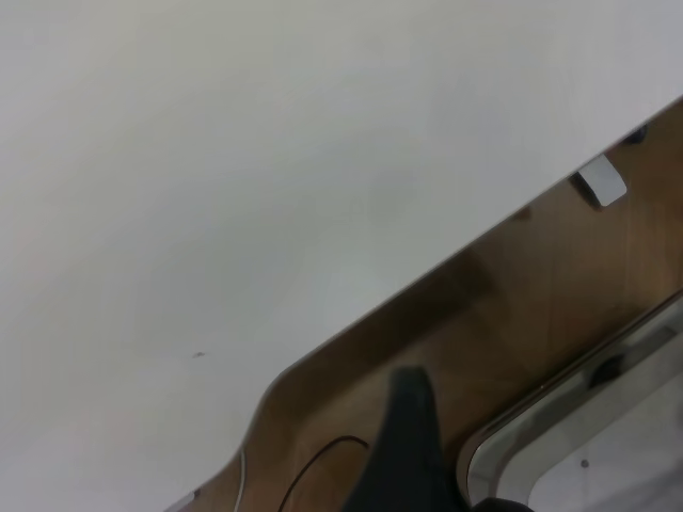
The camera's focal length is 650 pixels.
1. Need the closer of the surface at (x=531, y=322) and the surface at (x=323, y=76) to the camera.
surface at (x=323, y=76)
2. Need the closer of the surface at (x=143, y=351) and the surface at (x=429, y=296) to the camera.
surface at (x=143, y=351)
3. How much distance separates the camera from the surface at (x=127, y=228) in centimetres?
37.5
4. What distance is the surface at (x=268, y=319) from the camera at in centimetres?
36.3
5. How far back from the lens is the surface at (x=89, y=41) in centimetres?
40.9
